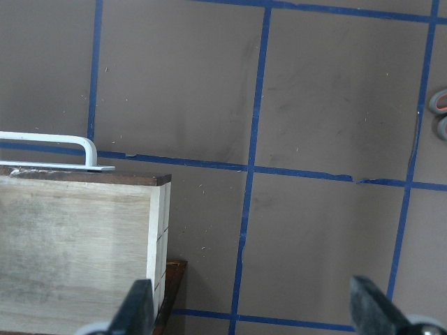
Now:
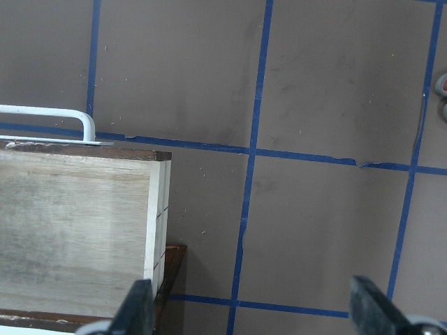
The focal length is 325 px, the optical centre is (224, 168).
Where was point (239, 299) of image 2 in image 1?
[238, 313]
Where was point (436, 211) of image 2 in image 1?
[431, 225]
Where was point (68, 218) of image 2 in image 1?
[70, 239]
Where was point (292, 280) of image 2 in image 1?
[291, 295]
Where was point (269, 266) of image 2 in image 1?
[268, 280]
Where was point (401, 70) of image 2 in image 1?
[396, 88]
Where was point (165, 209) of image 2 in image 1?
[166, 230]
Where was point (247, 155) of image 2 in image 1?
[246, 173]
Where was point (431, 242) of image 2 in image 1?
[427, 256]
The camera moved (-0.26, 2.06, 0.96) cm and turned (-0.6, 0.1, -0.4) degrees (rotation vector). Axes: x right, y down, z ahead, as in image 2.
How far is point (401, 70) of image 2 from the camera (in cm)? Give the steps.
Same point in image 1: (396, 88)
Lens distortion: small
Corrected for the turn = (396, 88) rotated by (0.6, -0.1, 0.4) degrees = (396, 86)
Disparity in y = 86 - 70 = 16 px
Pixels from centre = 86 - 168 = -82 px
Depth = (focal length · move down - pixels from centre · move ahead) / disparity = (325 · 2.06 - (-82) · 0.96) / 16 = (669.5 - (-78.72)) / 16 = 748.22 / 16 = 46.8 cm
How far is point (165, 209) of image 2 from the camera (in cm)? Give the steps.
Same point in image 1: (166, 230)
Lens distortion: small
Corrected for the turn = (166, 230) rotated by (0.6, -0.1, 0.4) degrees = (165, 226)
Disparity in y = 226 - 209 = 17 px
Pixels from centre = 226 - 168 = 58 px
Depth = (focal length · move down - pixels from centre · move ahead) / disparity = (325 · 2.06 - 58 · 0.96) / 17 = (669.5 - 55.68) / 17 = 613.82 / 17 = 36.1 cm
